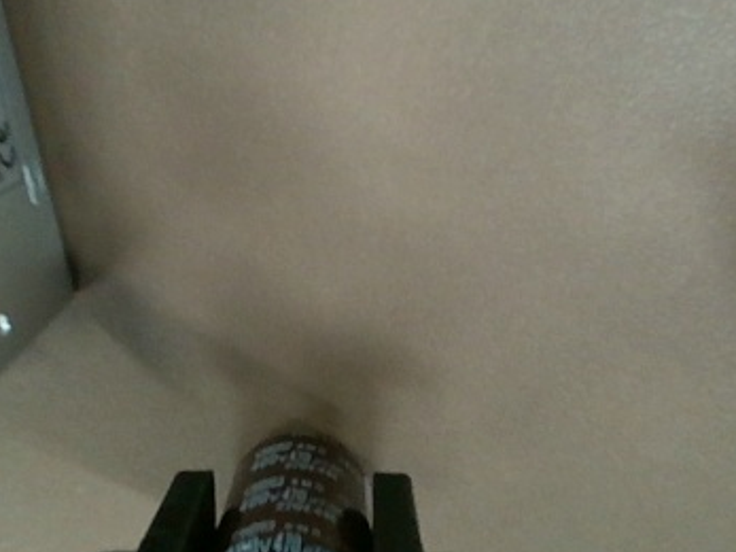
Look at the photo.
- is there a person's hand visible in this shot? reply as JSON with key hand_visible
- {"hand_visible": false}
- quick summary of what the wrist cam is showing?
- A dark brown cylinder with pale printed text sits between two black gripper fingers over a plain beige surface, with part of a grey object at the left edge.
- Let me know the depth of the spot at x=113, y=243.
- 15.5 centimetres
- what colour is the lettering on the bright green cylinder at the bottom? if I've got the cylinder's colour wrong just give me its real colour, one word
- Brown
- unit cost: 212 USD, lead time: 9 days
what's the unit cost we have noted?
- The unit cost is 212 USD.
